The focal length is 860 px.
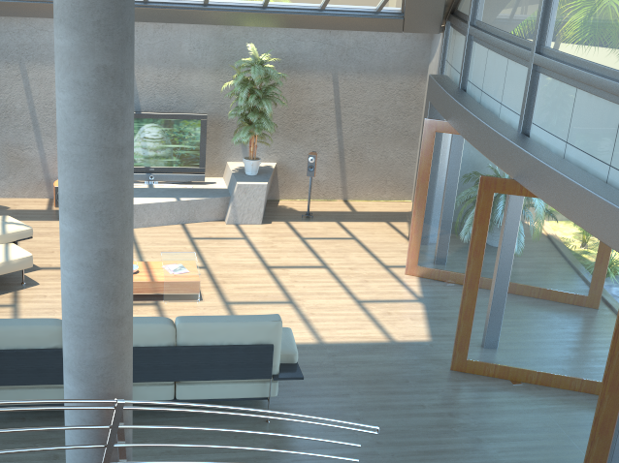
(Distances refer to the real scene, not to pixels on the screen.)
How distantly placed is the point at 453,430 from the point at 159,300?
3.67 meters

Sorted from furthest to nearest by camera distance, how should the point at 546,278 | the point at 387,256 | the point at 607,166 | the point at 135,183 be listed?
the point at 135,183
the point at 387,256
the point at 546,278
the point at 607,166

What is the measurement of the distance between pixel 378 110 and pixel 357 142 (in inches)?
22.9

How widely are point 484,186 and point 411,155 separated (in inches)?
231

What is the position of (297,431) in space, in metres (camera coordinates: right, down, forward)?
(-0.10, 1.69, 7.21)

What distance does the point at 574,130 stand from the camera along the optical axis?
288 inches

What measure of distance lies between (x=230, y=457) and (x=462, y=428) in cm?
208

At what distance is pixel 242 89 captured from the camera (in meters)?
11.9

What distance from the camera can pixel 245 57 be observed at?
12.6 metres

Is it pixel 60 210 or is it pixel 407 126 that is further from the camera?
pixel 407 126

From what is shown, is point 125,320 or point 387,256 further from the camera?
point 387,256

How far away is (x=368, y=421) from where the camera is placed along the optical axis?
7.46 metres

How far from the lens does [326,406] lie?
25.1ft

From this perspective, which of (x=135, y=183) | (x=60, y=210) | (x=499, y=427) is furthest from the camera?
(x=135, y=183)

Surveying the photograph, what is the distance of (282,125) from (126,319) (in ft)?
29.0

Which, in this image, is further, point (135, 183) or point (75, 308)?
point (135, 183)

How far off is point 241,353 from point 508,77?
4.06 meters

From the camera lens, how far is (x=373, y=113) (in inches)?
525

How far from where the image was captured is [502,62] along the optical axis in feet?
29.9

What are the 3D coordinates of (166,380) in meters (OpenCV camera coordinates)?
(-1.17, 1.22, 6.96)

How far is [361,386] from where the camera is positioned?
26.4 ft

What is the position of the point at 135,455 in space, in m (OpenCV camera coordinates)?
(-1.37, 1.77, 6.66)

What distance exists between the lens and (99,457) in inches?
185
